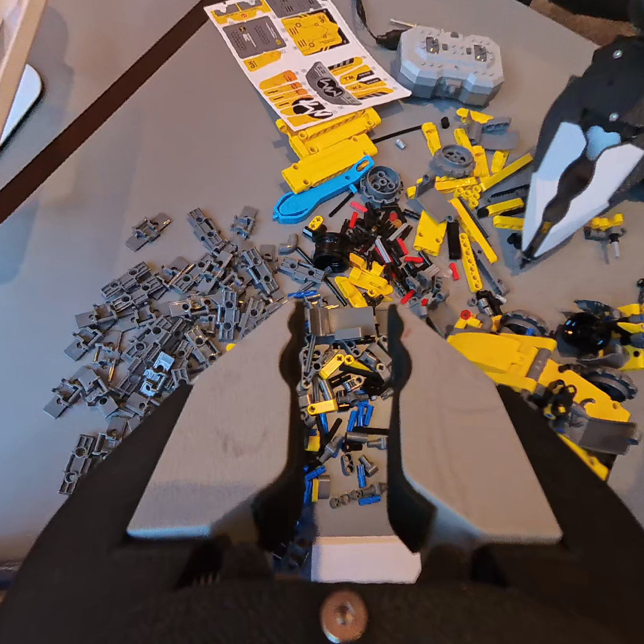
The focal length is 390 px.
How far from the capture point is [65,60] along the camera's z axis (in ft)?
1.260

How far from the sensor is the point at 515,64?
1.436 ft

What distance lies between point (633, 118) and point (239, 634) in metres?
0.383

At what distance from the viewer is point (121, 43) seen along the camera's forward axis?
396 millimetres

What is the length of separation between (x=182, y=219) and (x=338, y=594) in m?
0.335

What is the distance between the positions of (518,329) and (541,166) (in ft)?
0.439

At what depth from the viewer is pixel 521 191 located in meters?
0.373

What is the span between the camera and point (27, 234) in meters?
0.325

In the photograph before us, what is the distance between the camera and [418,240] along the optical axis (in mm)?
346

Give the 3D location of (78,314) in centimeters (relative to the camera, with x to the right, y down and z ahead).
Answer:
(-18.1, -0.3, 30.7)

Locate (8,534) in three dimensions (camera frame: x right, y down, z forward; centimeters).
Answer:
(-19.8, 13.7, 25.5)

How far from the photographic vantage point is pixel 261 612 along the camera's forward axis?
0.049 m

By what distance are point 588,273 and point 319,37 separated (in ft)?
1.181

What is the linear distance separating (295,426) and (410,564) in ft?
0.801

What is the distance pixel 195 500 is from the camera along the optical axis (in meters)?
0.068

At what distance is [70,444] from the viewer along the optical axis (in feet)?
0.905

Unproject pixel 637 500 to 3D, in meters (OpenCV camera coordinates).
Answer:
(0.255, 0.145, 0.290)

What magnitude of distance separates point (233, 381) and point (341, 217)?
0.931 feet
